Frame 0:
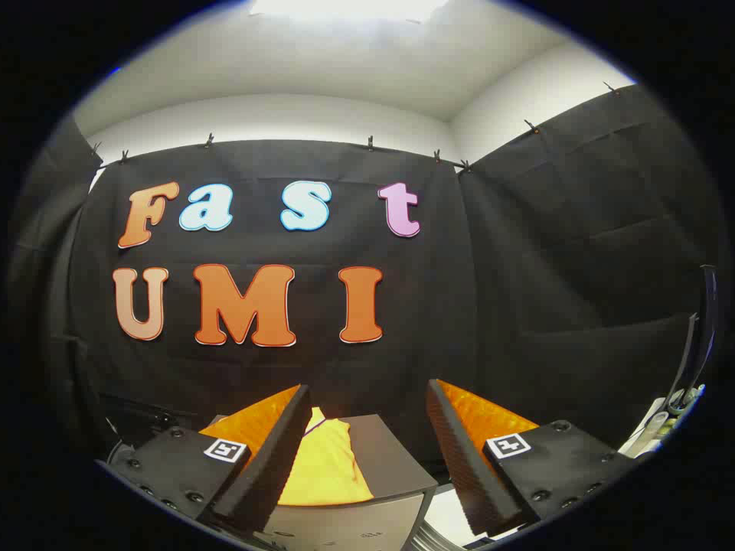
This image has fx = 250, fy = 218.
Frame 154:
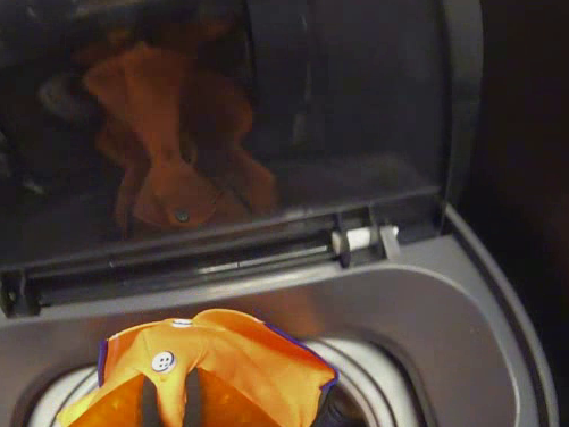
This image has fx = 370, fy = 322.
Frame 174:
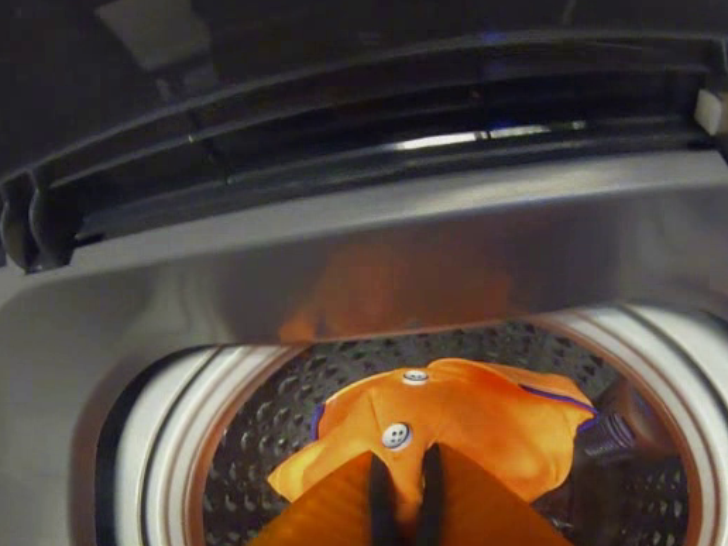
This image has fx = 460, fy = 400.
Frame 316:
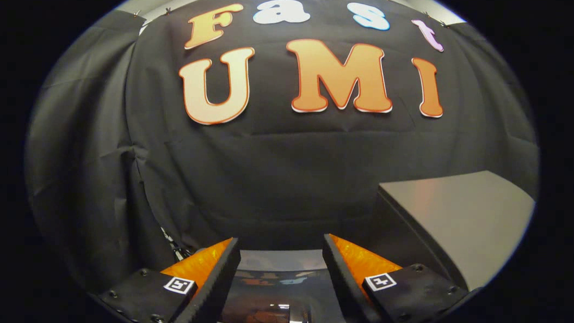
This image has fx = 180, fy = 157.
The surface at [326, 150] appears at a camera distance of 671 mm.
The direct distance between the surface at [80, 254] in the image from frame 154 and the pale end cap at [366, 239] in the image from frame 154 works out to 173 mm.
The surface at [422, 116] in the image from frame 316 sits 600 mm from the camera.
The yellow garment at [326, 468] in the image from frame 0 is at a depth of 293 mm.
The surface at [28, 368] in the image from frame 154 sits 192 mm from the camera.
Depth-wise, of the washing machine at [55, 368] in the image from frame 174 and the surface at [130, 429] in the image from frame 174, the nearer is the washing machine at [55, 368] in the image from frame 174.
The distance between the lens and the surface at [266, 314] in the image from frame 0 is 874 mm.
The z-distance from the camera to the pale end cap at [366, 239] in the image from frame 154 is 215 mm.
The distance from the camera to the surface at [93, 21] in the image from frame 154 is 133 mm.
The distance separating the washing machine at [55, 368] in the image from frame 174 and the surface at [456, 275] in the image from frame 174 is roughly 158 mm.
